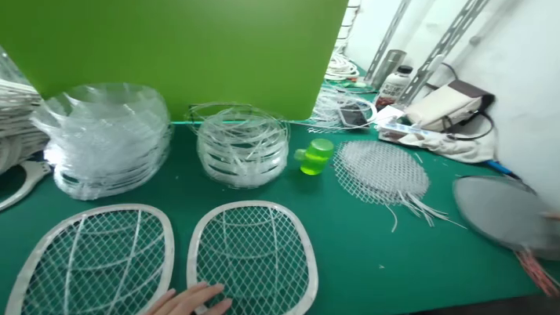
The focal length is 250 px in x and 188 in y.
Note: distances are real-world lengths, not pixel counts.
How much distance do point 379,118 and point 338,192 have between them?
0.392 metres

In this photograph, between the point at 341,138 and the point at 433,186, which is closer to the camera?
the point at 433,186

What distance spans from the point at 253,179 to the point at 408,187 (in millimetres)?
328

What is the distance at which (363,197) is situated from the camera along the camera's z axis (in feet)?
1.597

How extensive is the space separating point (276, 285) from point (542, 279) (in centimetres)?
42.3

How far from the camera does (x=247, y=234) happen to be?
0.396 meters

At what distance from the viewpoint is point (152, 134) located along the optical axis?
42.5 centimetres

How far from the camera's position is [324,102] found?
28.62 inches

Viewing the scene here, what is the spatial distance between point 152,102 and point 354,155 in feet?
1.476

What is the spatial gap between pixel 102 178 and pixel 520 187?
0.870 meters

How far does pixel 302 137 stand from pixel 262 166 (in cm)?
22.4

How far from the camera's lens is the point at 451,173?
0.589 m

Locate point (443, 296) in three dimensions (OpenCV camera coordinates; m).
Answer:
(0.229, 0.259, 0.361)

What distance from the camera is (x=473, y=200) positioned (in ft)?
1.713

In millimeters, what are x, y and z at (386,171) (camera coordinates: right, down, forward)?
(238, 41, 554)

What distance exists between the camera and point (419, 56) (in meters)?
0.870

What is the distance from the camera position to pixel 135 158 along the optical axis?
16.74 inches

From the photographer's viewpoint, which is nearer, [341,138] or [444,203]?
[444,203]

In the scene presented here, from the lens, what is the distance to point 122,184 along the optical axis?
43.5 centimetres

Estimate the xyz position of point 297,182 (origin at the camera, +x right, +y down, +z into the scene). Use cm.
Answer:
(3.7, 6.7, 50.8)
